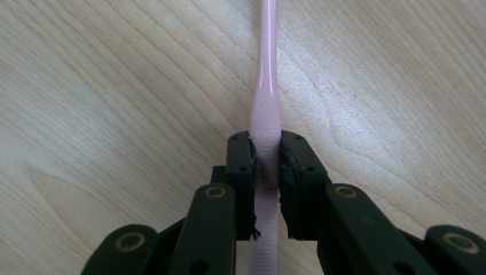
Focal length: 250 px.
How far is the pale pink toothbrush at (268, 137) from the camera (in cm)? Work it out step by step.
Physical size ≈ 1.1 cm
Opposite edges: (250, 137), (280, 137)
Size in pixels = 280 - 250 = 30 px
Distance from the camera = focal length × physical size / size in pixels = 250 × 1.1 / 30 = 9.2 cm
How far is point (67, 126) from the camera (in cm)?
12.8
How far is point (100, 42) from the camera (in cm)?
12.3
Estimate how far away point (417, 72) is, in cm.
12.0
